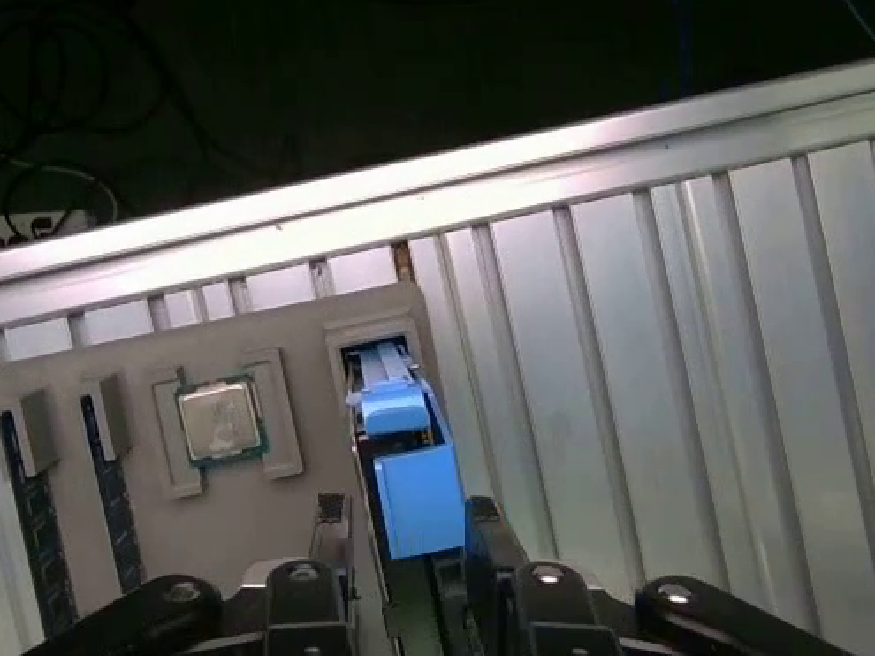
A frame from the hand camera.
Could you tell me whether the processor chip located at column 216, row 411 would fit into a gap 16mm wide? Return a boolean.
False
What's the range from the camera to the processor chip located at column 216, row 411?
31.6cm.
